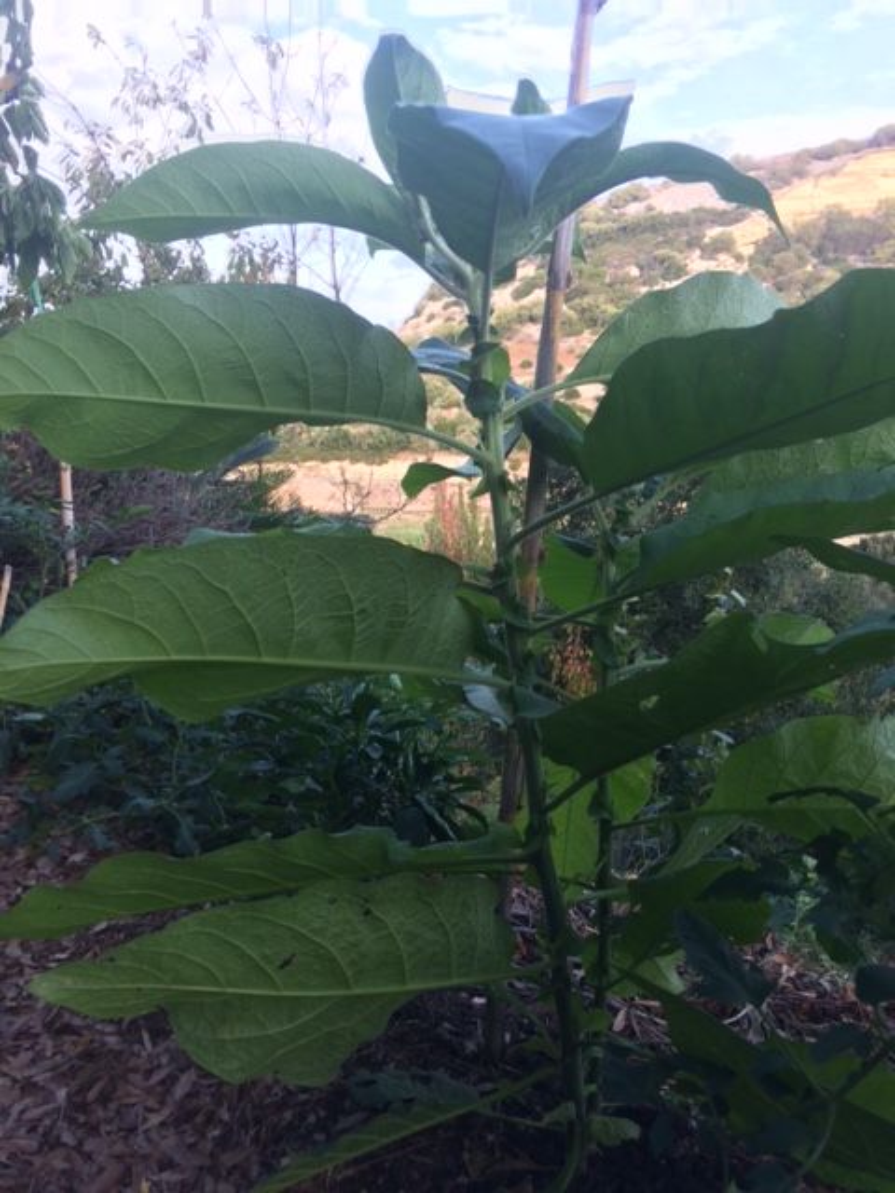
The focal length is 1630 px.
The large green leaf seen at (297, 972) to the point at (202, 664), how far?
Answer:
Roughly 0.9 ft in a straight line.
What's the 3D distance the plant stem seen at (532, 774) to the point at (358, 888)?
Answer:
Around 0.6 ft.
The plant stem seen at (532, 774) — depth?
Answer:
4.5 ft.
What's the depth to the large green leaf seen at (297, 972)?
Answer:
Around 4.3 ft.
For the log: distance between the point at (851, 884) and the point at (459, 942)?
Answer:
Around 1.1 ft.
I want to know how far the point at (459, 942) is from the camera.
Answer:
About 4.5 ft.
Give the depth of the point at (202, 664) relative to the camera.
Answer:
Close to 4.0 ft.
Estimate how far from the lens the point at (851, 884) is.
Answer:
Roughly 4.0 ft from the viewpoint.
